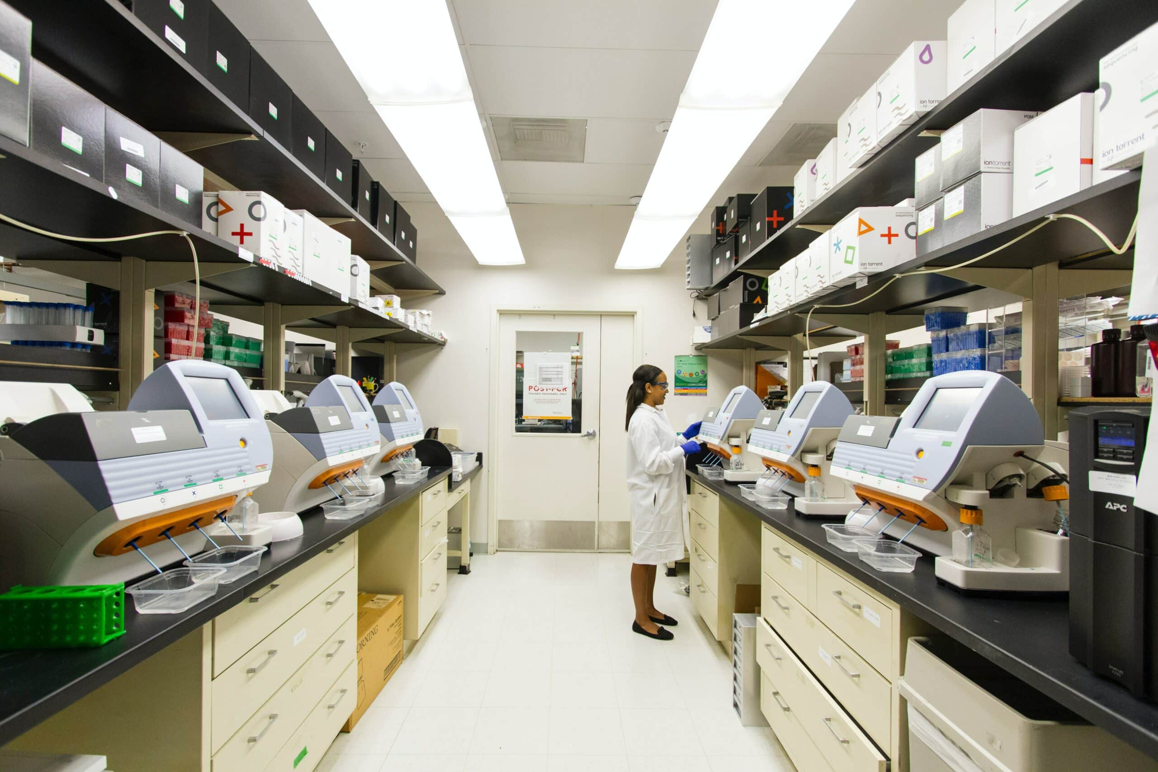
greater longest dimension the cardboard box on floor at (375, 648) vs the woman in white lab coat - The woman in white lab coat
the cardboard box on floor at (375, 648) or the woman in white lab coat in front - The cardboard box on floor
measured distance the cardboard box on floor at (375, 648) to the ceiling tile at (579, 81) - 3.00 m
